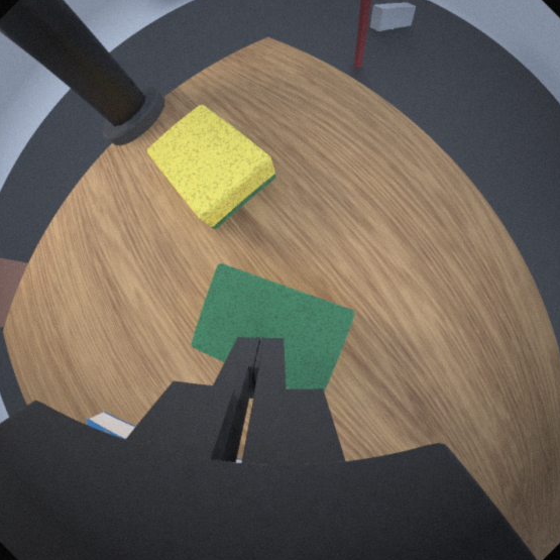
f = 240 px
Of the sponge located at [273, 317] and the spot at [455, 113], the one nearer the lens is the sponge located at [273, 317].
Of the spot at [419, 188] and the spot at [93, 124], the one nearer the lens is the spot at [419, 188].
Of the spot at [173, 70] and the spot at [369, 333], the one nearer the lens is the spot at [369, 333].
Along the camera's viewing axis, the spot at [147, 331] is 7.4 inches out.
The estimated distance from the sponge located at [273, 317] to the spot at [173, 70] is 97.1 inches.
From the viewpoint of this photo, the spot at [114, 383] is 7.4 inches away.
